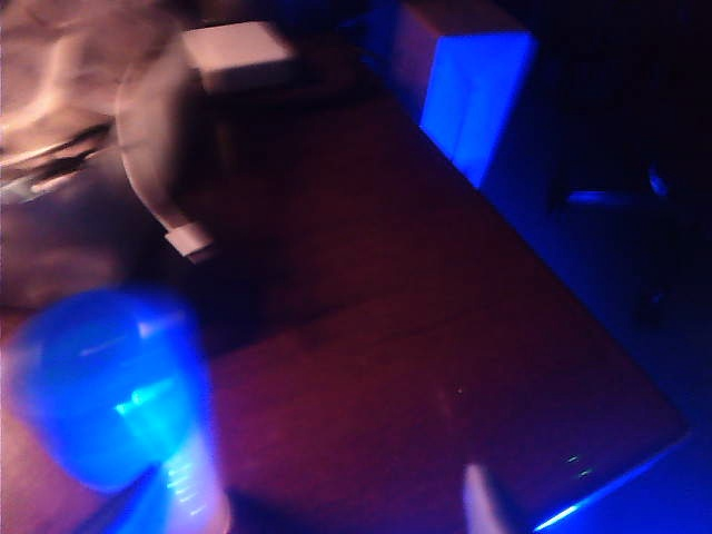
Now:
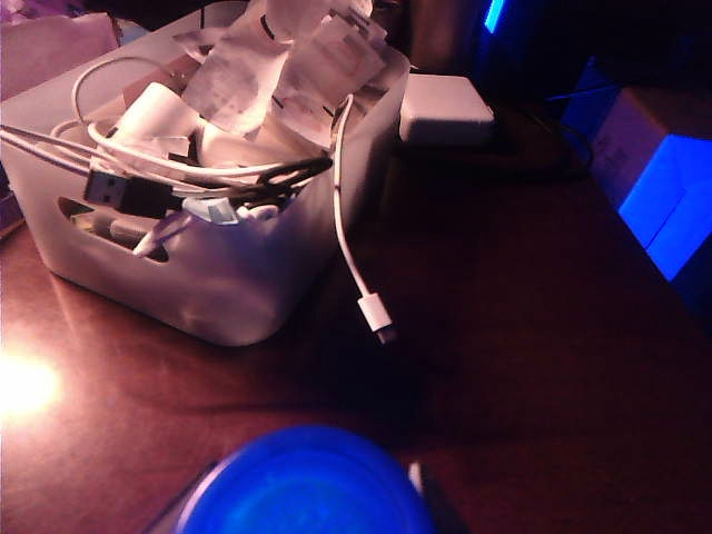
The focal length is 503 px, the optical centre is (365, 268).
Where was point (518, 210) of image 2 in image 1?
[326, 133]
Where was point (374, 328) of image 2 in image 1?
[184, 253]
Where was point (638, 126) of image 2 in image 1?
[419, 34]
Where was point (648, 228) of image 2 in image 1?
[453, 122]
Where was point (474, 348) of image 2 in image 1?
[300, 255]
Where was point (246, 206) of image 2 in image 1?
[36, 183]
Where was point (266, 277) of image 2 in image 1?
[88, 240]
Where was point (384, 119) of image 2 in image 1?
[168, 78]
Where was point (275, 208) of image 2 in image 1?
[67, 178]
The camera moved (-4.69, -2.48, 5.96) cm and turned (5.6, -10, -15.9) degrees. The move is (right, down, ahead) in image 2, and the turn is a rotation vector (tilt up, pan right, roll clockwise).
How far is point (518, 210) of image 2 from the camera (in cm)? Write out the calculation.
Same point in image 1: (326, 133)
Lens distortion: small
Without the rotation = (326, 133) rotated by (-5.6, 10, 15.9) degrees = (444, 190)
Parallax in x = 444 − 518 = -74 px
Pixels from centre = 444 − 365 = 79 px
Depth = (focal length × move right − pixels from centre × move ahead) ÷ parallax = (503 × (-4.69) − 79 × 5.96) ÷ (-74) = (-2359.07 − 470.84) ÷ (-74) = -2829.91 ÷ (-74) = 38.2 cm
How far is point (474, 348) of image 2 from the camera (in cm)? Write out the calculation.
Same point in image 1: (300, 255)
Lens distortion: small
Without the rotation = (300, 255) rotated by (-5.6, 10, 15.9) degrees = (386, 299)
Parallax in x = 386 − 474 = -88 px
Pixels from centre = 386 − 365 = 21 px
Depth = (focal length × move right − pixels from centre × move ahead) ÷ parallax = (503 × (-4.69) − 21 × 5.96) ÷ (-88) = (-2359.07 − 125.16) ÷ (-88) = -2484.23 ÷ (-88) = 28.2 cm
